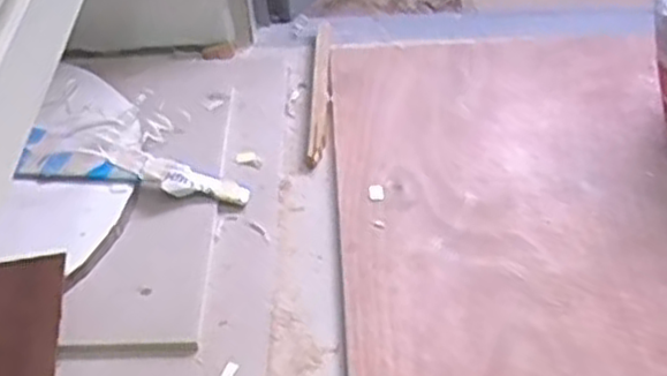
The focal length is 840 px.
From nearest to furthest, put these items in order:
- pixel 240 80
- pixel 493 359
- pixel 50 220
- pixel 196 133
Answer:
pixel 493 359
pixel 50 220
pixel 196 133
pixel 240 80

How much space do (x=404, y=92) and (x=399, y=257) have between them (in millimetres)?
320

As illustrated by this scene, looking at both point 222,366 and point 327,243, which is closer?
point 222,366

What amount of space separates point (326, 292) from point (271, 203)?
0.158 m

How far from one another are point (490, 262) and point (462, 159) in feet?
0.587

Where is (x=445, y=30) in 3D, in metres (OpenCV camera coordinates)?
(0.177, -0.249, 1.322)

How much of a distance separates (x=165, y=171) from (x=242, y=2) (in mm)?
360

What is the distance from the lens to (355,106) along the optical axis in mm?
1153

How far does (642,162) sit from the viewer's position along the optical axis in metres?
1.019

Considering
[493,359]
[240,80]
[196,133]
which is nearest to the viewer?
[493,359]

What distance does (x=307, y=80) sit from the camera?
1.198 m

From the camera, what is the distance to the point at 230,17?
124.3 centimetres

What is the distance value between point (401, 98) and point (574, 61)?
0.261 m

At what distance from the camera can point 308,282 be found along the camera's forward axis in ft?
3.030

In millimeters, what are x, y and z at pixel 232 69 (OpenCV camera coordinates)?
(-147, -172, 1229)

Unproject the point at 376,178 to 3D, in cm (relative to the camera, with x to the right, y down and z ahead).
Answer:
(5.2, -1.2, 102.7)

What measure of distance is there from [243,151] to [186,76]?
0.200m

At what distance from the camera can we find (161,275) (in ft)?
2.982

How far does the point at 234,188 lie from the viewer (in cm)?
100.9

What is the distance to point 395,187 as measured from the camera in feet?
3.321

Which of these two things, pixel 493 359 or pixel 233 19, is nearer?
pixel 493 359

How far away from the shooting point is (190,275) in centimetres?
91.6

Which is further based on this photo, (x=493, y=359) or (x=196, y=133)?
(x=196, y=133)
